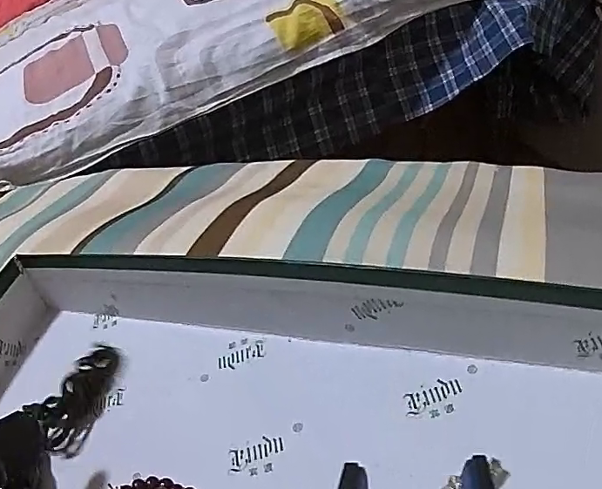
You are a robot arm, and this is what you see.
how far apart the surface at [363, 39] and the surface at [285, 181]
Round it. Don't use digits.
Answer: Thirty-four centimetres
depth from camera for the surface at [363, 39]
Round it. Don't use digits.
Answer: Fifty-seven centimetres
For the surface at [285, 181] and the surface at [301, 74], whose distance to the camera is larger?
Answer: The surface at [301, 74]
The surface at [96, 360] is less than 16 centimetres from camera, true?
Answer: No
